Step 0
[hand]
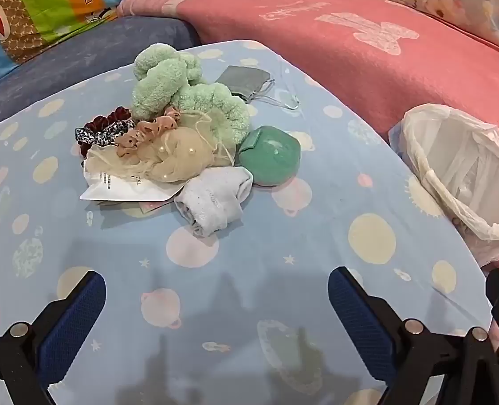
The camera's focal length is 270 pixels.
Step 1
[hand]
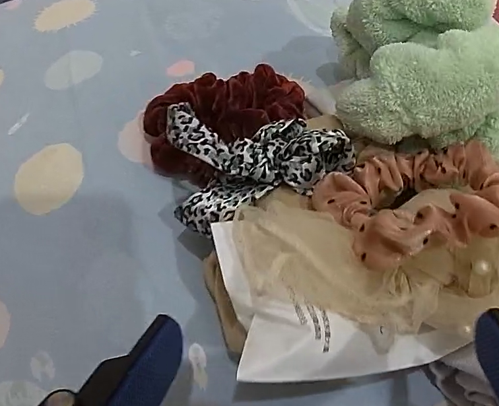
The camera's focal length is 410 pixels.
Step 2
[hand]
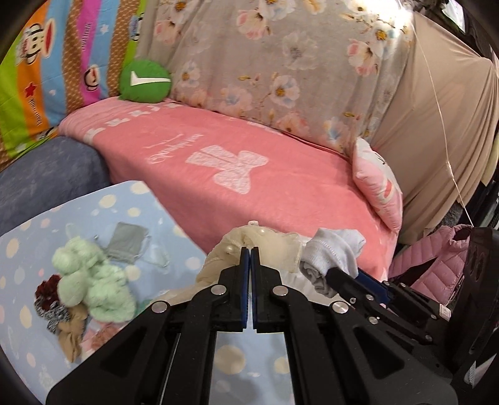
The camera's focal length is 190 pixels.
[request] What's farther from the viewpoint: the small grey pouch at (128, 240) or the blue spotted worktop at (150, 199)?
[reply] Farther: the blue spotted worktop
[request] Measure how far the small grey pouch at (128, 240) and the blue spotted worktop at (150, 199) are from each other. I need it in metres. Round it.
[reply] About 0.15 metres, straight-line.
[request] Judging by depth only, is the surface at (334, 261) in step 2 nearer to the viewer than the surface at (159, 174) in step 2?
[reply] yes
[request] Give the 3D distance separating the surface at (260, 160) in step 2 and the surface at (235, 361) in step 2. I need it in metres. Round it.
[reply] Estimated: 0.62 metres.
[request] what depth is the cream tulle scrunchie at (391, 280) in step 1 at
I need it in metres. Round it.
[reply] About 0.13 metres from the camera.
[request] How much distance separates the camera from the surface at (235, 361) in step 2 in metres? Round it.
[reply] Estimated at 0.23 metres.
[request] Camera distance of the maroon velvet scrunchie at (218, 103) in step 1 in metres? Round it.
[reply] I'd estimate 0.22 metres.
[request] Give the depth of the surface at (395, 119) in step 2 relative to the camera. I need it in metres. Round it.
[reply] It's about 0.70 metres away.
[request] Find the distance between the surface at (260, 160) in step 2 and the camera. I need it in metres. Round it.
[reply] About 0.69 metres from the camera.
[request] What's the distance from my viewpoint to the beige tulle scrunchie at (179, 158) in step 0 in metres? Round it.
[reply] I'd estimate 0.22 metres.
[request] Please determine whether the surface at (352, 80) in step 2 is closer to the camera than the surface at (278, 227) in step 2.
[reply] no
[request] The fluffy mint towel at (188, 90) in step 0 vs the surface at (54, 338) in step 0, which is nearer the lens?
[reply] Closer: the surface at (54, 338) in step 0
